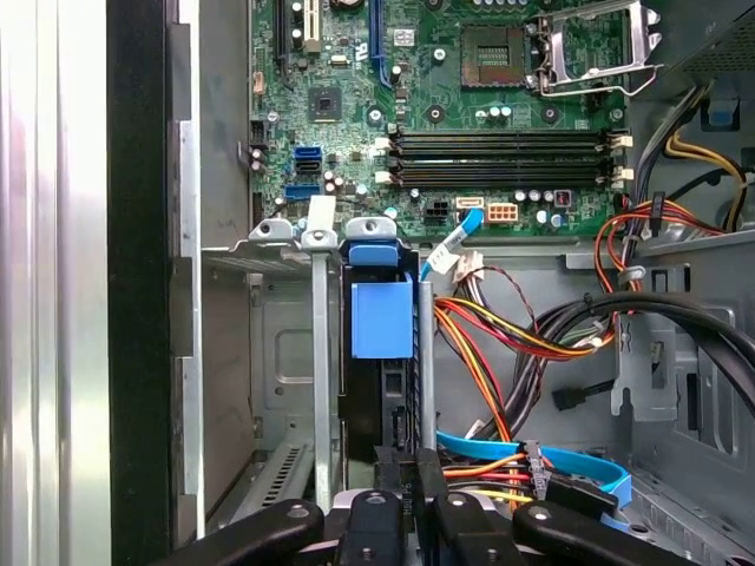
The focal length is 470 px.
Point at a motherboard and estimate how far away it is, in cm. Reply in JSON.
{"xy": [402, 109], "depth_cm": 30.2}
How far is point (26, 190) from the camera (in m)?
0.32
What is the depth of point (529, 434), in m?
0.32
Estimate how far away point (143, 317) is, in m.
0.14
